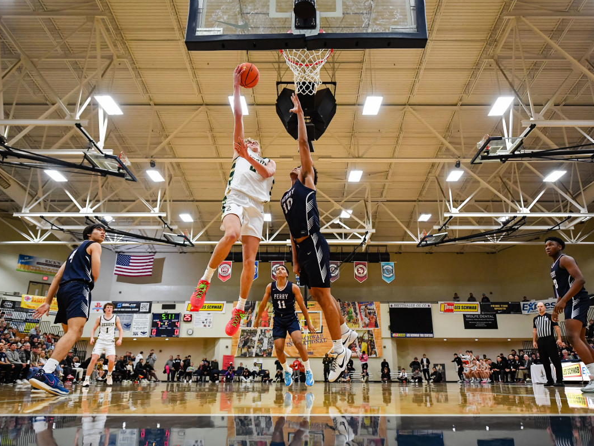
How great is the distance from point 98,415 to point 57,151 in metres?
11.3

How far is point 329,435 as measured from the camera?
1.90 m

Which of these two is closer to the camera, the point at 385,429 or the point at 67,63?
the point at 385,429

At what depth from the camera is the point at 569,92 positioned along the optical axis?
1360cm

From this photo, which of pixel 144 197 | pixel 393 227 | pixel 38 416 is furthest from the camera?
pixel 393 227

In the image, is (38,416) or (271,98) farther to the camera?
(271,98)

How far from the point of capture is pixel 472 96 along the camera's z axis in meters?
13.8

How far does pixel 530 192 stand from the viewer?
20.2m

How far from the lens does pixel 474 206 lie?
22.7 m

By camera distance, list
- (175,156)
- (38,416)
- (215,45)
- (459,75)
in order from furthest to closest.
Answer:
(175,156)
(459,75)
(215,45)
(38,416)

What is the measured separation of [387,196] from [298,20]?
1666cm

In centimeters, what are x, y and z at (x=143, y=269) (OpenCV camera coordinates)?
(-805, 243, 2238)

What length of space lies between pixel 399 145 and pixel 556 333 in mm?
8896

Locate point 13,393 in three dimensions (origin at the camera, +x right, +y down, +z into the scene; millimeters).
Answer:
(-3700, 2219, 5601)

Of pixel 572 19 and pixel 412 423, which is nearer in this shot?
pixel 412 423

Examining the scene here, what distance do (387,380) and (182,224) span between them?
1431cm

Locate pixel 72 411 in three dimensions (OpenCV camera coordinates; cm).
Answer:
(-150, 126, 286)

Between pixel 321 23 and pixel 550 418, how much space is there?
4448 mm

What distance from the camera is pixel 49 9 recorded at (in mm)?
10900

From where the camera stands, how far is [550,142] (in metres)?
12.6

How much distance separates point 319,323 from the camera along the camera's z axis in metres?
23.6

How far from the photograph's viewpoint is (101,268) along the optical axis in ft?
86.9

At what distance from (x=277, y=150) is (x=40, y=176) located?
9145mm
